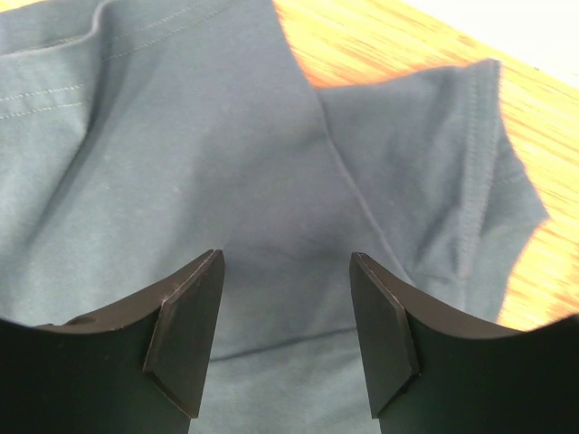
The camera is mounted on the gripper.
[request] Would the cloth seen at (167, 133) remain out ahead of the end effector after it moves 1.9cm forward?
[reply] yep
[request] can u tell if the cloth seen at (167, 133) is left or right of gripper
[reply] left
